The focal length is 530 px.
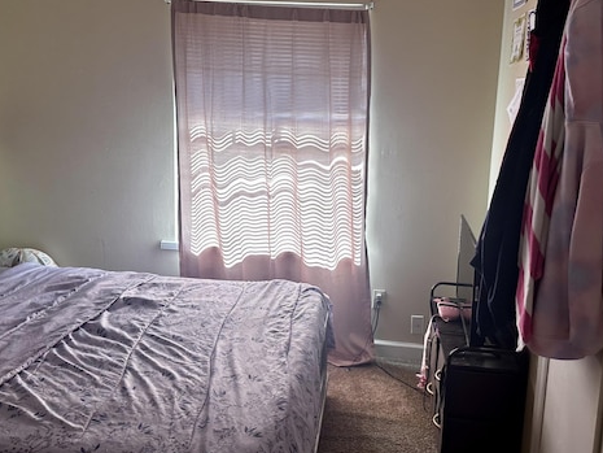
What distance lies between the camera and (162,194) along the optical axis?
3.23 m

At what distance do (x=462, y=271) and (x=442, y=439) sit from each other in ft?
2.59

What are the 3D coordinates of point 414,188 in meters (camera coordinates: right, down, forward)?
(0.66, -0.22, 3.03)

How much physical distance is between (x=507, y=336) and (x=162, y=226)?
222 centimetres

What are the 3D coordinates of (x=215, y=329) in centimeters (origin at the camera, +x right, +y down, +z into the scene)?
(-34, 40, 213)

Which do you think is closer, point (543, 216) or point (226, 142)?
point (543, 216)

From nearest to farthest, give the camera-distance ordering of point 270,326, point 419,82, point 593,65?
point 593,65, point 270,326, point 419,82

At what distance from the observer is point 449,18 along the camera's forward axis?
280cm

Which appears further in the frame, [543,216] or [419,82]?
[419,82]

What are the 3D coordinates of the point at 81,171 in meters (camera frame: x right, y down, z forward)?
(-1.33, -0.33, 3.26)

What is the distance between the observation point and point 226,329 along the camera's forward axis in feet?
7.00

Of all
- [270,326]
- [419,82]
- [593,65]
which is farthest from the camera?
[419,82]

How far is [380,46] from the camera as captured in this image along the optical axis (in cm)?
289

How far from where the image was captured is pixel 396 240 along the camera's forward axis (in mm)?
3106

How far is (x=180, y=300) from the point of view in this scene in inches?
95.7

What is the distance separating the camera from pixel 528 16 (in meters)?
2.23

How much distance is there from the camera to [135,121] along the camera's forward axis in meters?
3.16

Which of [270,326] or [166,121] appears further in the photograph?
[166,121]

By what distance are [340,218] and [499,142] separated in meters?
0.98

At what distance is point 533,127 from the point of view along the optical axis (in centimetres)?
145

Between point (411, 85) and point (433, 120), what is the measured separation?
0.77 feet

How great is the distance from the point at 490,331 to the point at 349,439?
1081mm

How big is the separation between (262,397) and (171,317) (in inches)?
29.4
